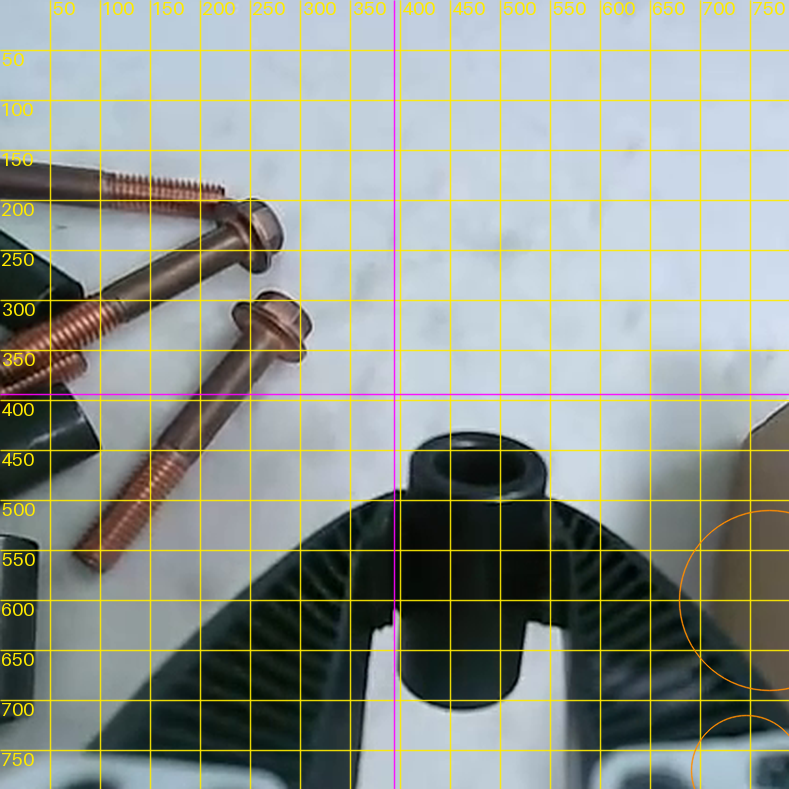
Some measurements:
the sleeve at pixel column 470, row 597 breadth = 0.022 meters
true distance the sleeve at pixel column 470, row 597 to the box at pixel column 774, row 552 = 0.103 meters
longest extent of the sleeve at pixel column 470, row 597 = 0.043 meters
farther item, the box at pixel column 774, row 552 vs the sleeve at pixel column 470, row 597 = the box
